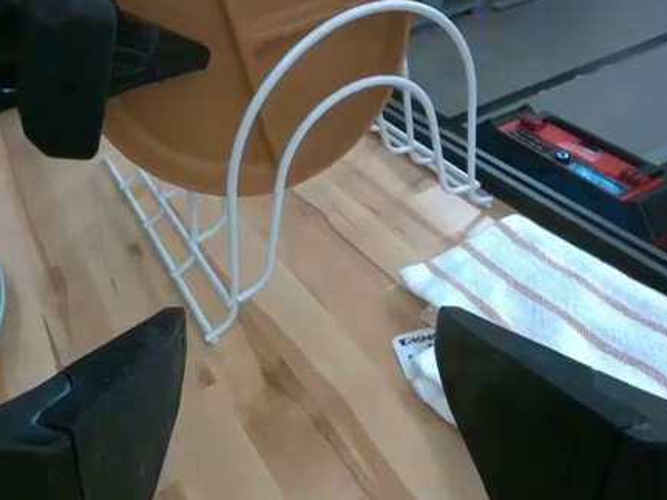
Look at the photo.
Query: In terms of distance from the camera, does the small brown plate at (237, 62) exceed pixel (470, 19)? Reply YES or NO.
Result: NO
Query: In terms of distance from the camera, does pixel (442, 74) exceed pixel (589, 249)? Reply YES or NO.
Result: YES
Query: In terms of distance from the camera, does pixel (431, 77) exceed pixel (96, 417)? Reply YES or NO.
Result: YES
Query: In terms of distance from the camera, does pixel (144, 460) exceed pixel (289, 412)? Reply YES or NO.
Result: NO
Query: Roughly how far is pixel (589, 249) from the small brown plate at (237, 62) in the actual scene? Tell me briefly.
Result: As the crow flies, pixel (589, 249) to the small brown plate at (237, 62) is 10.7 in.
